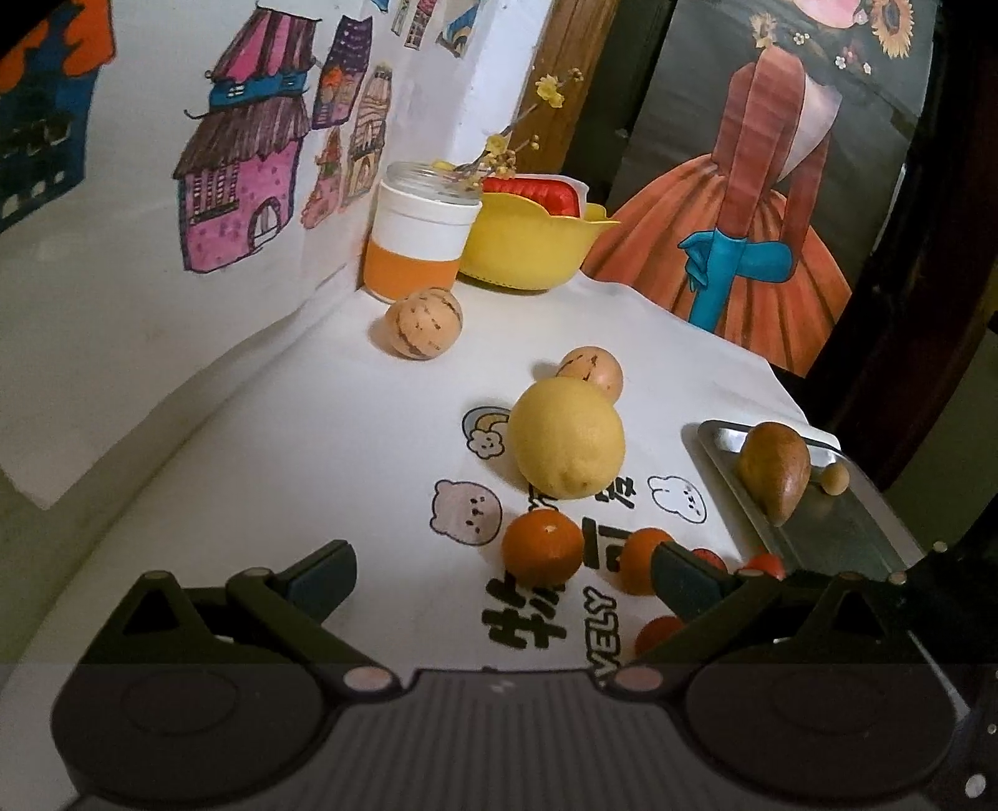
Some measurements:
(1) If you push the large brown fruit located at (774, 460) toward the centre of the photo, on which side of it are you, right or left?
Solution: right
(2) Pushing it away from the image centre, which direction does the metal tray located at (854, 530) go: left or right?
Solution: right
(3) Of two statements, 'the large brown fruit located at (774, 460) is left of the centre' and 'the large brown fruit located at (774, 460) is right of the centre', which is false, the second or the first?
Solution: the first
